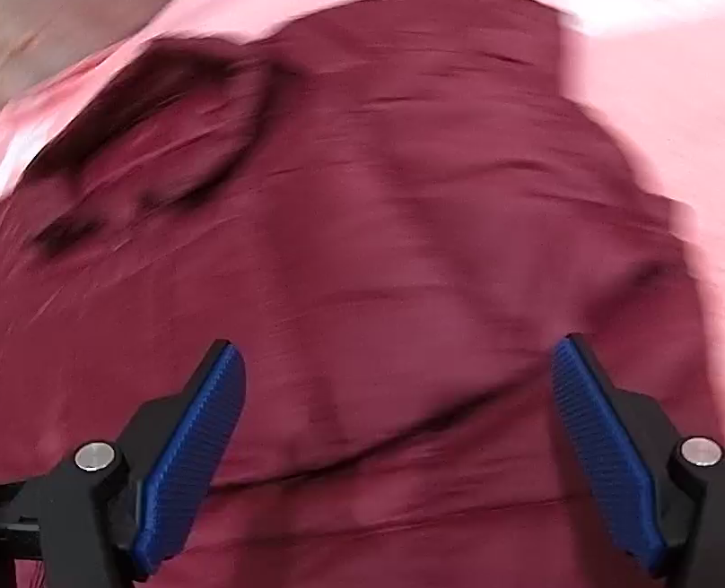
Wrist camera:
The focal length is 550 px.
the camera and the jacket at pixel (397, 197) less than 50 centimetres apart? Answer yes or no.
Yes
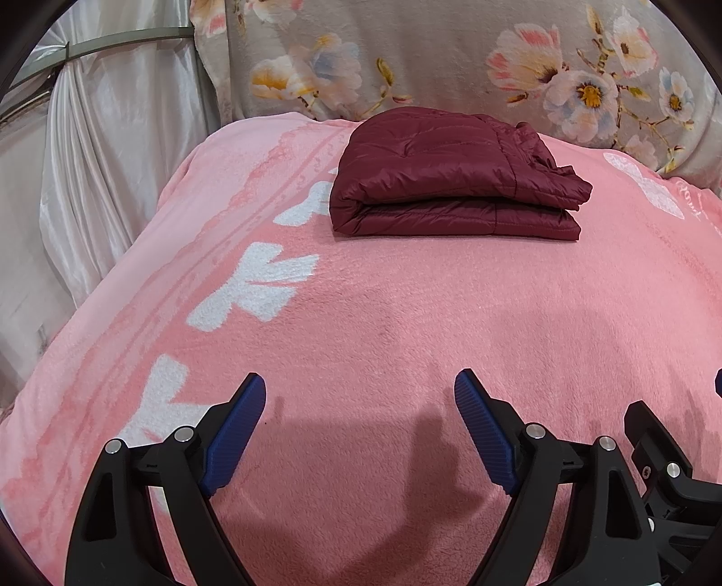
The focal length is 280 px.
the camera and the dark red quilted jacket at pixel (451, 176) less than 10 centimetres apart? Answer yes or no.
No
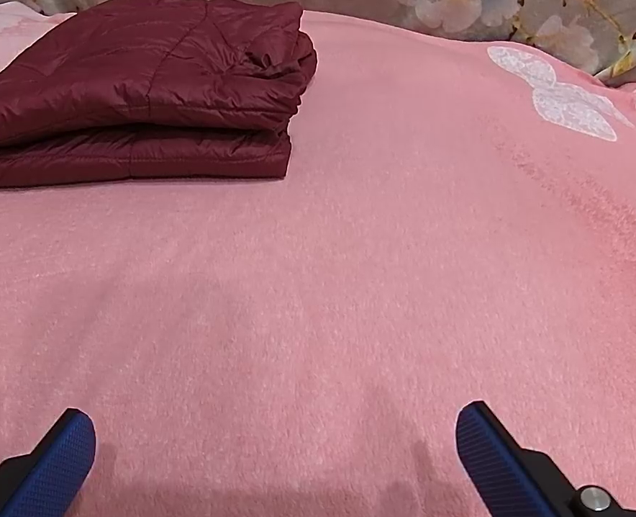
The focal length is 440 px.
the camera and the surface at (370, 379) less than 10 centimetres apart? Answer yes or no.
No
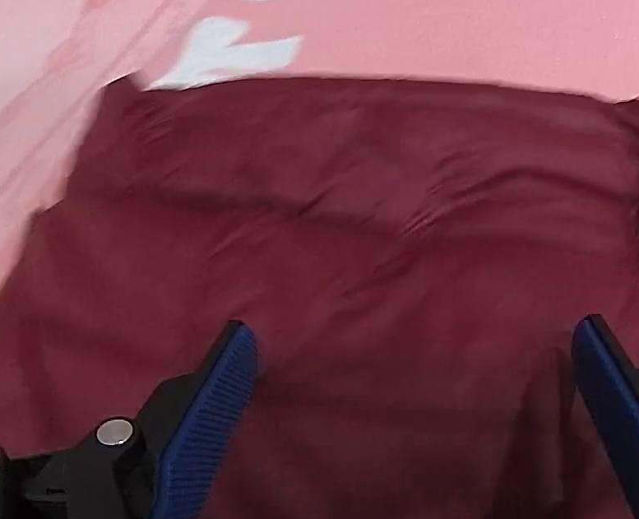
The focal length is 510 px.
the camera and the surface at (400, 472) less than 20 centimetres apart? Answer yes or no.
Yes
